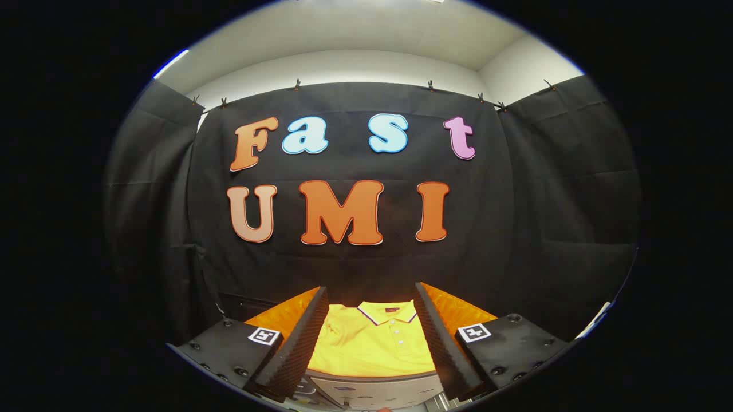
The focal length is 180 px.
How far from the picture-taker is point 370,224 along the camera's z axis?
802mm

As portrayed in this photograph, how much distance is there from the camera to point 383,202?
0.81 meters

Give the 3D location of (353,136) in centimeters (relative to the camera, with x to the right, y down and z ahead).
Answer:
(-8.8, -39.2, 80.9)

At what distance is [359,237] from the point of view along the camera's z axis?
0.80m

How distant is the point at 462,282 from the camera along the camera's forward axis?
826mm

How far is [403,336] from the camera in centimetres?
33.4

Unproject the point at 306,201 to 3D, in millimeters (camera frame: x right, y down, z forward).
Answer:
(-291, -35, 783)

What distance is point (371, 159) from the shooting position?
0.81 meters

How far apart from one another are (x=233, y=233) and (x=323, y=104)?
92.5 centimetres

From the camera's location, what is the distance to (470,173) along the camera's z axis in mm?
836

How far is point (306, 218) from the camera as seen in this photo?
0.78 meters

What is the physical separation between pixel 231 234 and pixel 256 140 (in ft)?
1.96

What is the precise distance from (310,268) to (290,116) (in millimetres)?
898

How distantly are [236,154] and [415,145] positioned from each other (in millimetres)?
951
